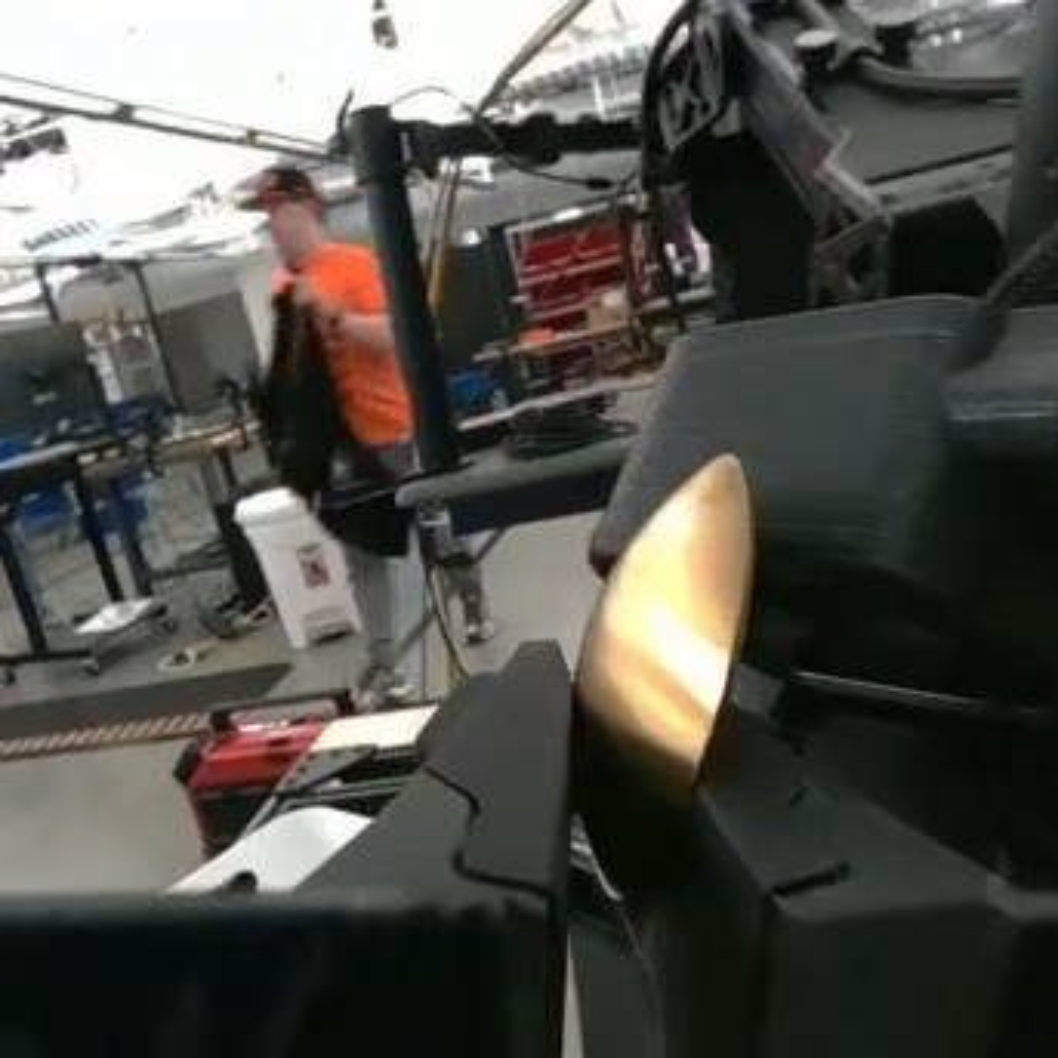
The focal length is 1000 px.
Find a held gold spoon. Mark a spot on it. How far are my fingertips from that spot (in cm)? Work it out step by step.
Where the fingertips would meet: at (594, 686), depth ≈ 11.0 cm
Held gold spoon: at (664, 609), depth ≈ 8.6 cm
Forward = object depth - fingertip depth = 8.6 - 11.0 = -2.4 cm
Right of the fingertips ≈ 0.4 cm
Down from the fingertips ≈ -1.1 cm
Straight-line distance = √(forward² + right² + down²) = √((-2.4)² + 0.4² + (-1.1)²) = 2.7 cm
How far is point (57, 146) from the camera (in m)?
5.072
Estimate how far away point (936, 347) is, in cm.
9.8
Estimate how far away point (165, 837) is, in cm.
261.9
